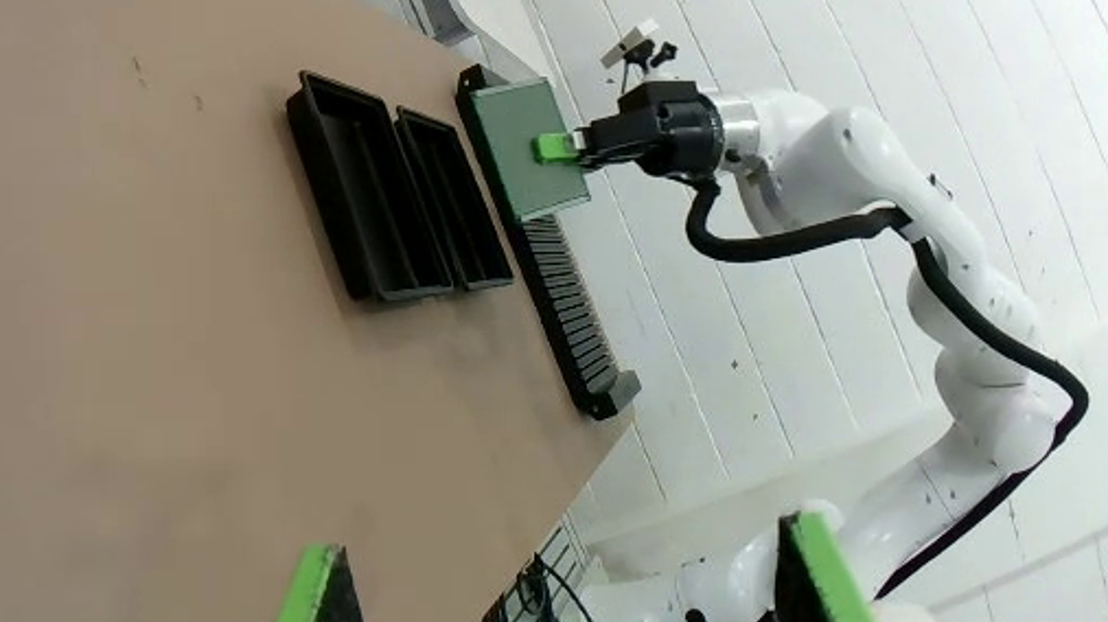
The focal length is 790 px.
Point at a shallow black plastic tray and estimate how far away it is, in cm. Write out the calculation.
Pixel: (443, 169)
Edges: (420, 114), (487, 285)
Apparent size = sqrt((487 - 420)^2 + (285 - 114)^2) = 184 px
Physical size ≈ 18.6 cm
Depth = focal length * physical size / apparent size = 790 * 18.6 / 184 = 79.9 cm
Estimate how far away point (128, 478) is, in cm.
31.3
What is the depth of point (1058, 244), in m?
1.91
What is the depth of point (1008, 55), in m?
1.91
